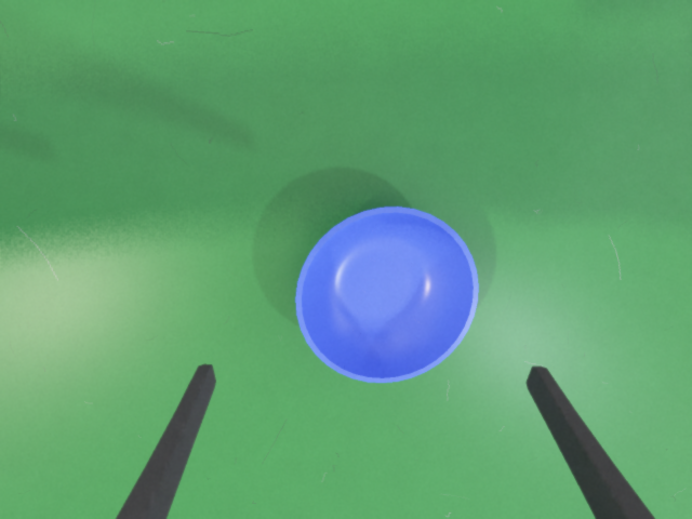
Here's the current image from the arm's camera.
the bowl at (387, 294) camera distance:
23.1 centimetres.
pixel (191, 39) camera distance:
18.8 centimetres.
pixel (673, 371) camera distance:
27.7 centimetres.
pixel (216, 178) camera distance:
20.6 centimetres.
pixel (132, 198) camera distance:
20.3 centimetres.
